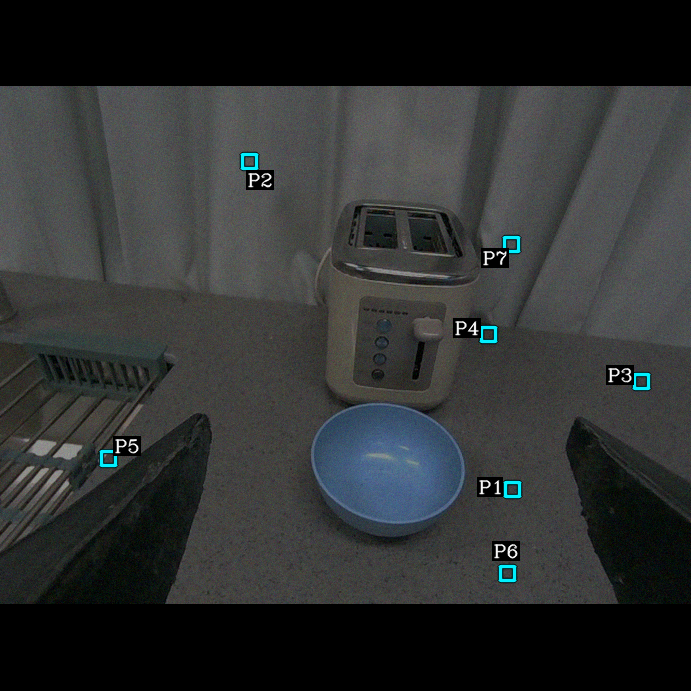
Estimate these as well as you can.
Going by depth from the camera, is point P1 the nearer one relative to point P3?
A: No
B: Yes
B
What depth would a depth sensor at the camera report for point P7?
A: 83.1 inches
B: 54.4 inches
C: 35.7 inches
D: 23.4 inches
D
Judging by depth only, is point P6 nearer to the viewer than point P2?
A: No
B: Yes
B
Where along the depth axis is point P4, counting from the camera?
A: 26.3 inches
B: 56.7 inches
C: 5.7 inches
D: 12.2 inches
A
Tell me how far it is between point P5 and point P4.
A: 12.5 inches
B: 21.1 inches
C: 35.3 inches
B
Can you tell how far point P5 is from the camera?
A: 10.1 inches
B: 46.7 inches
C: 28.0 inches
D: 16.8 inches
D
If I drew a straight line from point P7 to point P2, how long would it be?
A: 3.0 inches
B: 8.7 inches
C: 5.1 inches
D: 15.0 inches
D
